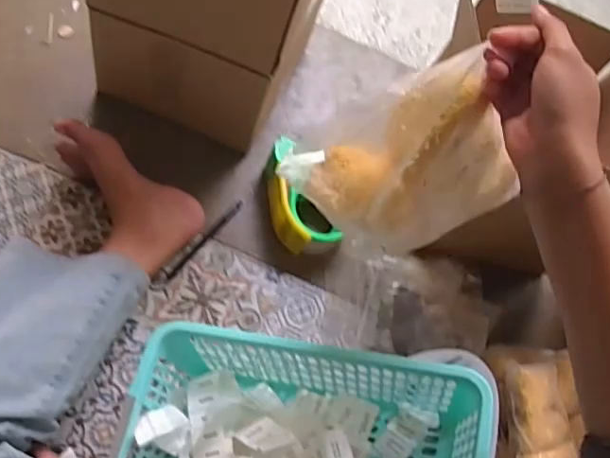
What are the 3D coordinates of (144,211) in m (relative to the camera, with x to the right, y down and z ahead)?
(-0.177, -0.021, 0.631)

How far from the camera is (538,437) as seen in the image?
24.52 inches

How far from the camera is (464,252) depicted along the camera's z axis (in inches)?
29.52

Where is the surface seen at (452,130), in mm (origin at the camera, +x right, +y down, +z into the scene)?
(97, -65, 367)

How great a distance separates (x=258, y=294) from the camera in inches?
27.43

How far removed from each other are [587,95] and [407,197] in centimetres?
14.1

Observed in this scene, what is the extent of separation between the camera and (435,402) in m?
0.525

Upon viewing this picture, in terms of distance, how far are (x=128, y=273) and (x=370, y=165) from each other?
33.7 centimetres

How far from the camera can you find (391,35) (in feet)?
3.255

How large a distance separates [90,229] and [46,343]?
0.197 meters

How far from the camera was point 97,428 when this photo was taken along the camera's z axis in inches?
23.07

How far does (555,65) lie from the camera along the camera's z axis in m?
0.308

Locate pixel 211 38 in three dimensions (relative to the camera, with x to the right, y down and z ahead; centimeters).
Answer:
(-8.8, -19.3, 56.1)

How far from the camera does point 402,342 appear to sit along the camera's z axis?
702mm

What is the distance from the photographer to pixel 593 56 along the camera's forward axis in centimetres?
66.6
